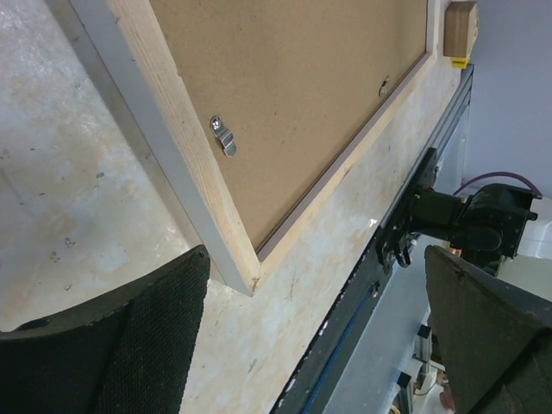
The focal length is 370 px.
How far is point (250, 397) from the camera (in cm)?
29.8
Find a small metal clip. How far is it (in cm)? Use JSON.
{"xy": [223, 135], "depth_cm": 18.9}
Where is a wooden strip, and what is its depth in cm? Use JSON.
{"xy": [119, 21], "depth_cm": 12.2}
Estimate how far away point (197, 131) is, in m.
0.164
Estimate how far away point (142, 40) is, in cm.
13.0
